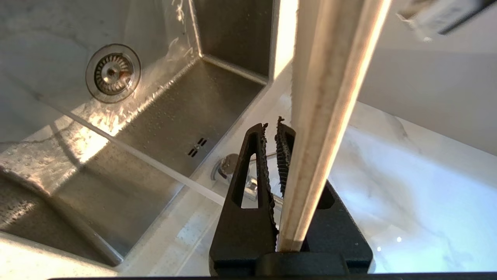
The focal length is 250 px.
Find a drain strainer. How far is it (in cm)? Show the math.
Pixel: (114, 68)
Endpoints: (113, 44), (113, 102)
Apparent size = 102 - 44 = 58 px
Actual size ≈ 11.3 cm
Distance = focal length · actual size / apparent size = 250 · 11.3 / 58 = 48.7 cm
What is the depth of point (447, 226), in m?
0.541
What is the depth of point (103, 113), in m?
0.491
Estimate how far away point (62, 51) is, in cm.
38.1
